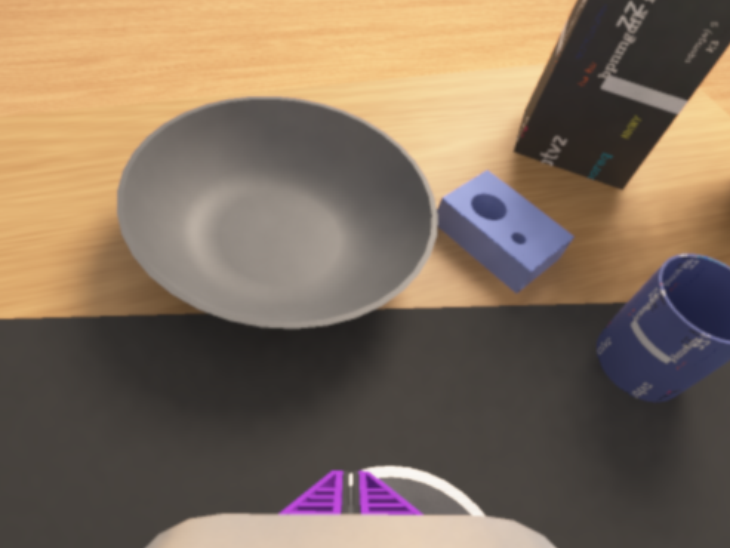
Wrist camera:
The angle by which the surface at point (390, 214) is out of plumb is 48 degrees.
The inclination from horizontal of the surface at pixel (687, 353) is 90 degrees.
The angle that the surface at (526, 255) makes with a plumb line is 89 degrees.
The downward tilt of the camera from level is 51 degrees.
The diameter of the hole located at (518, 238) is 0.9 cm.
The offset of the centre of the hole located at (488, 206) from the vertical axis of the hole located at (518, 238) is 2.7 cm.
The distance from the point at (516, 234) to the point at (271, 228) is 14.0 cm.
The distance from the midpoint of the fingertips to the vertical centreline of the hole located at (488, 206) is 21.7 cm.
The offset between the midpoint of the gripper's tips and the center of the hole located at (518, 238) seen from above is 20.4 cm.
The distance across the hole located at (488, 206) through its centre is 2.2 cm.
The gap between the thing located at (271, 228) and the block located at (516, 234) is 2.1 cm.
